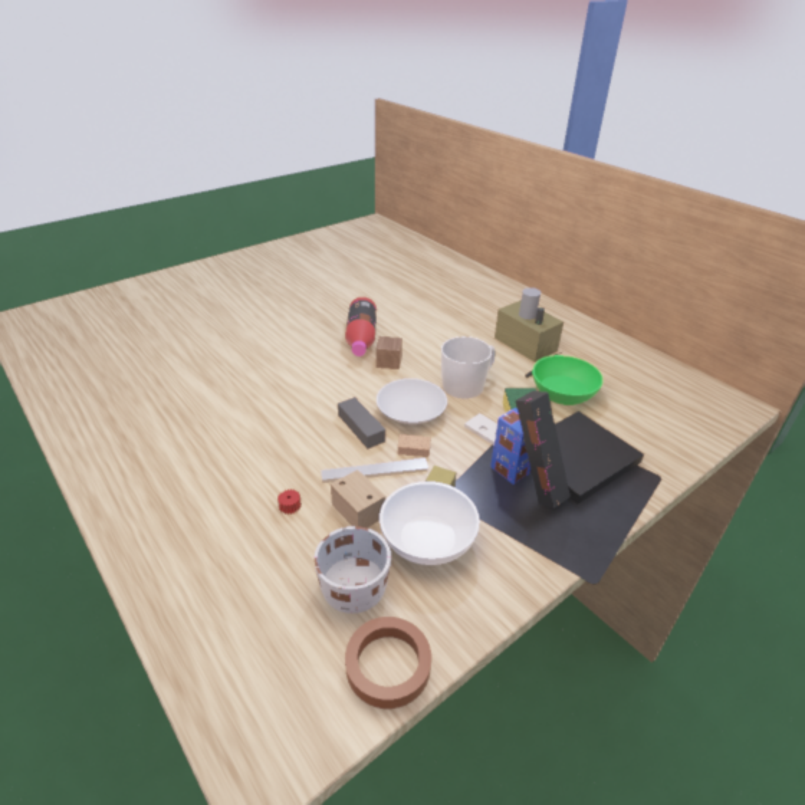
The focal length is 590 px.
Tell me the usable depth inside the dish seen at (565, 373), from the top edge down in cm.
approx. 3.7cm
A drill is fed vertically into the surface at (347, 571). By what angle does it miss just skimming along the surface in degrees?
approx. 90°
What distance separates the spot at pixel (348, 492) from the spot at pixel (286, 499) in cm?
approx. 10.2cm
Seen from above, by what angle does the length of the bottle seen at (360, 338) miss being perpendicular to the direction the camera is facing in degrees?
approx. 90°
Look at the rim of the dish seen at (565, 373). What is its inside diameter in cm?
approx. 13.1cm
